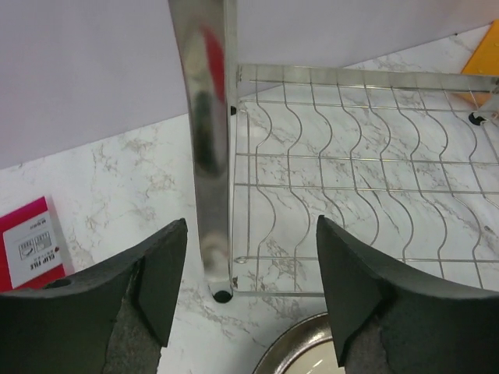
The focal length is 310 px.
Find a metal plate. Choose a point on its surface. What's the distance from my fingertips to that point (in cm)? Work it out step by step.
Where the fingertips would meet: pixel (250, 226), depth ~ 14.9 cm
Metal plate: pixel (310, 333), depth ~ 31.0 cm
Forward = object depth - fingertip depth = 31.0 - 14.9 = 16.1 cm
Right of the fingertips ~ 5.9 cm
Down from the fingertips ~ 12.9 cm
Straight-line distance = sqrt(forward**2 + right**2 + down**2) = sqrt(16.1**2 + 5.9**2 + 12.9**2) = 21.5 cm
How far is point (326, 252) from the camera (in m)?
0.13
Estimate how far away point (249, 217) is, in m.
0.38
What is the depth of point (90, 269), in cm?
8.7
